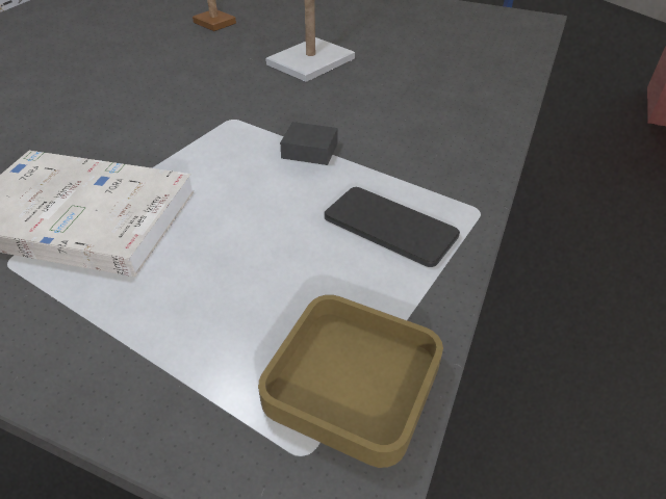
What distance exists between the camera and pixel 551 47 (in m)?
0.980

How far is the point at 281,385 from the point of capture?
453mm

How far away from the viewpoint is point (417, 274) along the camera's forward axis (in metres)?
0.553

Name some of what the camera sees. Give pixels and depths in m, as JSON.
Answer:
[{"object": "phone", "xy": [392, 226], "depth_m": 0.597}, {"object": "tray", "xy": [352, 378], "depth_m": 0.458}, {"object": "box", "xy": [309, 142], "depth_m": 0.689}]

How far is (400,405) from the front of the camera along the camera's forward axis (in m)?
0.440

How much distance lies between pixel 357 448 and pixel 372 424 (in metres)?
0.033

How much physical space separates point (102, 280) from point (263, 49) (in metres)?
0.587

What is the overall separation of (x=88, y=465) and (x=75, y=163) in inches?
15.01

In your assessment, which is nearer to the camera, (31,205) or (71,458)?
(71,458)

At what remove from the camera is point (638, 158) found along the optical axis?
7.172 ft

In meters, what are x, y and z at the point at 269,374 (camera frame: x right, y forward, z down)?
(-0.052, 0.436, 0.103)

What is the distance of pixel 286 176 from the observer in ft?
2.229

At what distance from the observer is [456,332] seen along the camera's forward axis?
0.500m

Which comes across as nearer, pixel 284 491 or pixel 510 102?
pixel 284 491

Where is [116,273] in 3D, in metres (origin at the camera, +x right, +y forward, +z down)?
(-0.225, 0.552, 0.025)

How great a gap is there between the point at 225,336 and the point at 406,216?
9.71 inches

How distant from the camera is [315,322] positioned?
1.649ft

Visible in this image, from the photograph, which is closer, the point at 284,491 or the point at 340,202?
the point at 284,491
